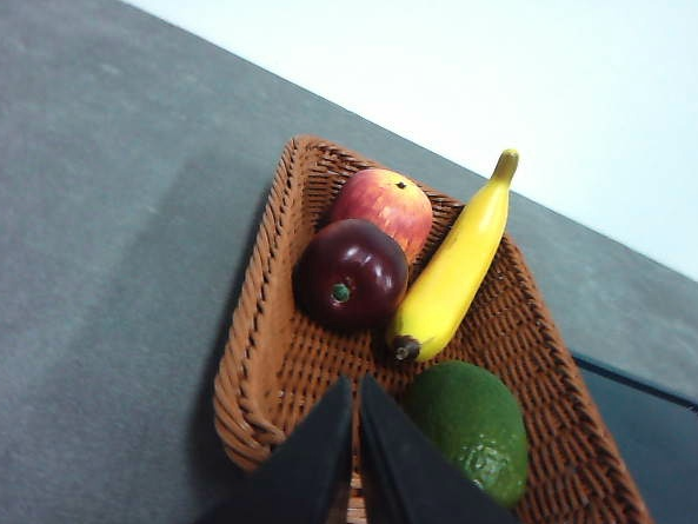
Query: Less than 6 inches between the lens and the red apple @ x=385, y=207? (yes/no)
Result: no
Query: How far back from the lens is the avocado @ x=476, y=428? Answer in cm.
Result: 23.3 centimetres
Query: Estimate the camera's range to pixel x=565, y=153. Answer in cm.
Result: 74.5 centimetres
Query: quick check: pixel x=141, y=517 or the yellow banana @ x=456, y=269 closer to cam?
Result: pixel x=141, y=517
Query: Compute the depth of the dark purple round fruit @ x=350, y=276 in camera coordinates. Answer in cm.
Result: 29.3 centimetres
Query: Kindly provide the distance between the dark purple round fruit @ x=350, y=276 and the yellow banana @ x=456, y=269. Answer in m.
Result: 0.092 metres
